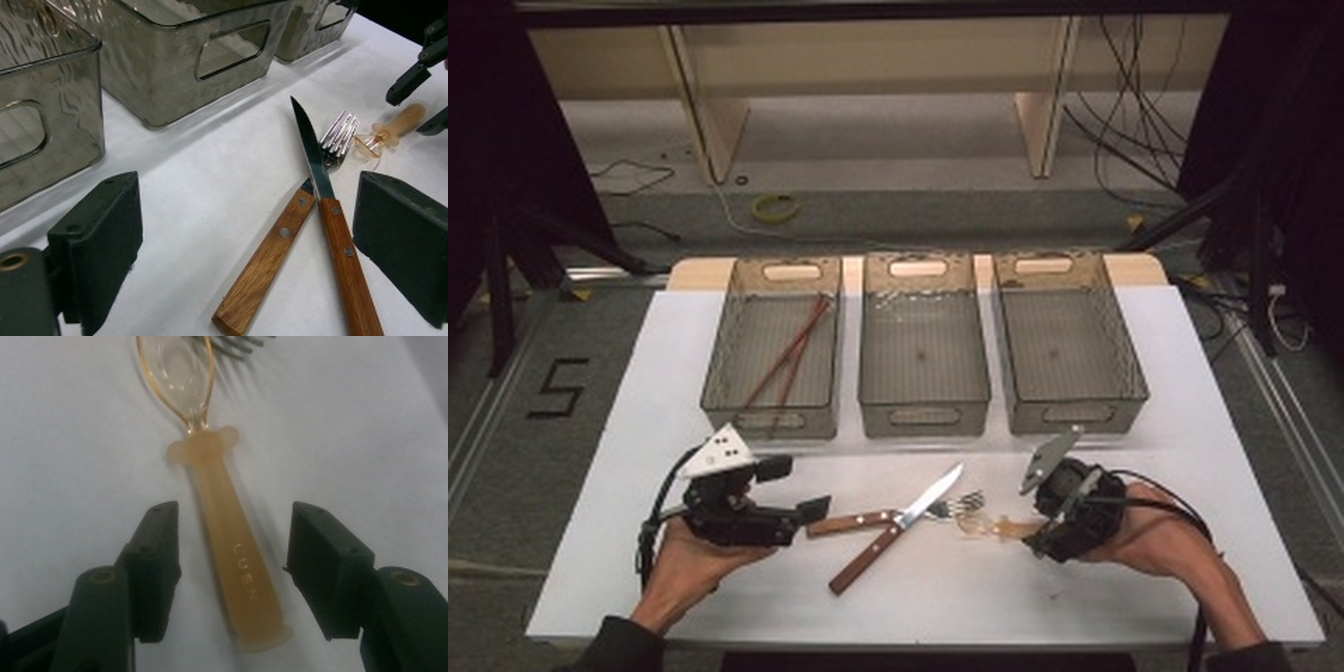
Question: Is the spot at (444, 385) nearer to the camera than the amber spoon located at (232, 552), or the other way round? Answer in a sentence.
Answer: Between the spot at (444, 385) and the amber spoon located at (232, 552), the nearer to the camera turns out to be the amber spoon located at (232, 552).

Question: please estimate depth for the spot at (275, 395)
I need it in meters. No need to be exact. Tell me briefly.
Answer: The depth of the spot at (275, 395) is 0.13 m.

Question: From where this photo was taken, how far away is the spot at (377, 608) in meters? No need to be exact. Answer in a sentence.
Answer: The estimated depth of the spot at (377, 608) from the camera is 0.06 m.

